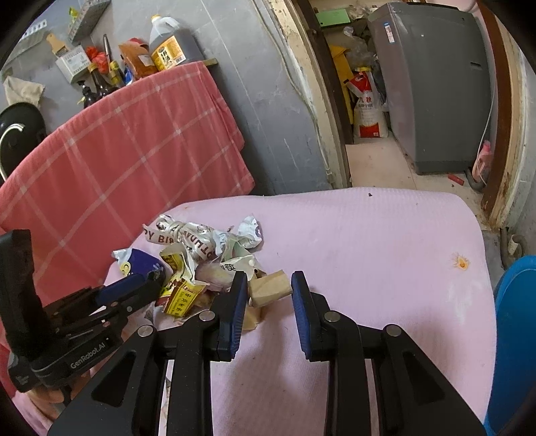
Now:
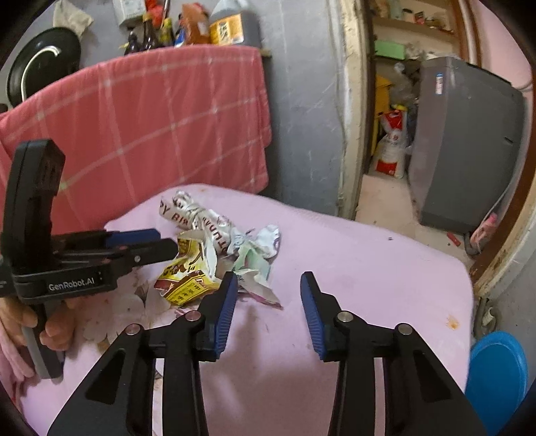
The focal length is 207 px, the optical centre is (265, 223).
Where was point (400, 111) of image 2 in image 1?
[364, 72]
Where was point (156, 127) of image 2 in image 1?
[129, 165]
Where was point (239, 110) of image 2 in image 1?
[202, 124]
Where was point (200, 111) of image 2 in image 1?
[165, 137]
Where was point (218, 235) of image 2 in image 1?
[200, 243]
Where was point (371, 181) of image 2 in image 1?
[358, 150]
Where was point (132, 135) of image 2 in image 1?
[109, 179]
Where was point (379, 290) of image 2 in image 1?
[368, 249]
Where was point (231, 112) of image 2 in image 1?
[195, 128]
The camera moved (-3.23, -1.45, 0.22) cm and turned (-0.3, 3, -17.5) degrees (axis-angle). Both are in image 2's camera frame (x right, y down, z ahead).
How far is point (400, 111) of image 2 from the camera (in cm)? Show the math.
Same point in image 1: (364, 72)
Lens distortion: too large to triangulate
Depth by eye: about 102.0 cm
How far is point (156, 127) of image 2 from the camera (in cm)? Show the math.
Same point in image 1: (129, 165)
Lens distortion: too large to triangulate
Depth by eye: about 27.6 cm
